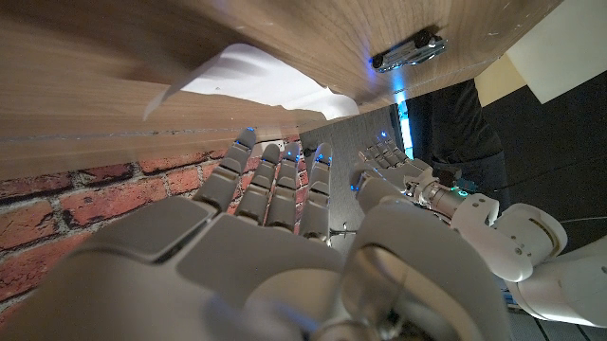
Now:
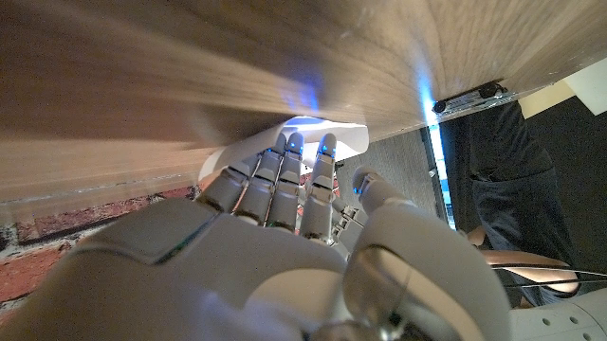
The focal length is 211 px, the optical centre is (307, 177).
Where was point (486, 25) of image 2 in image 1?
out of view
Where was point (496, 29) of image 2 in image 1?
out of view
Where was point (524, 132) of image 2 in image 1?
[479, 115]
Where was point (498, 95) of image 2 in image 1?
[432, 43]
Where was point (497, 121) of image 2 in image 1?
[456, 104]
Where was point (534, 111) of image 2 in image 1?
[490, 98]
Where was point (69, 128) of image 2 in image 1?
out of view
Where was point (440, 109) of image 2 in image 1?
[378, 64]
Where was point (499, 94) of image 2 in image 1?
[433, 42]
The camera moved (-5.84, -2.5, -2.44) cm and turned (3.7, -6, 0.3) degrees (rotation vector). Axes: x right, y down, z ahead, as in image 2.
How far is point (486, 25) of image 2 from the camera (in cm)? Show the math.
Same point in image 1: out of view, so can't triangulate
Estimated depth ≈ 8.7 cm
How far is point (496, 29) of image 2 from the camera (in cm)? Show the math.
Same point in image 1: out of view, so can't triangulate
Estimated depth ≈ 9.4 cm
